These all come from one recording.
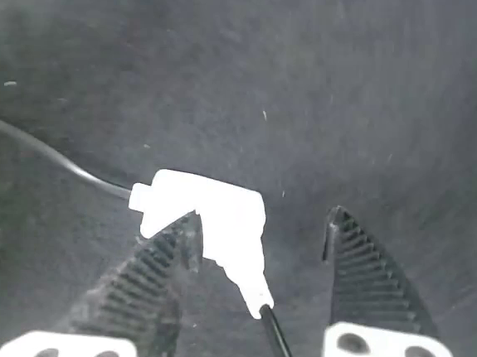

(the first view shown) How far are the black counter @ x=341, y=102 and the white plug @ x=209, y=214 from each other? The black counter @ x=341, y=102 and the white plug @ x=209, y=214 are 3.0 inches apart.
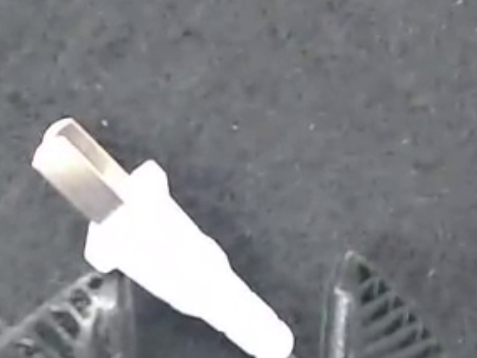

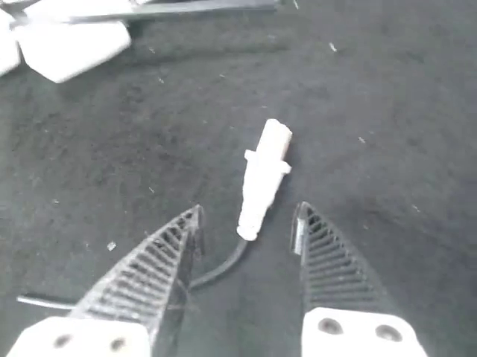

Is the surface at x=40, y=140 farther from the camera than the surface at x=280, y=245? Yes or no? yes
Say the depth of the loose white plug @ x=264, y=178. The depth of the loose white plug @ x=264, y=178 is 6.0 inches.
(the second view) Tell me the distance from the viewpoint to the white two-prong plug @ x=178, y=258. The distance from the camera to the white two-prong plug @ x=178, y=258 is 4.5 inches.
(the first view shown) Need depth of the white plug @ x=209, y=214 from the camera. In camera coordinates, the white plug @ x=209, y=214 has a depth of 6.8 inches.
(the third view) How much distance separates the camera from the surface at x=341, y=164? The distance from the camera to the surface at x=341, y=164 is 6.2 inches.
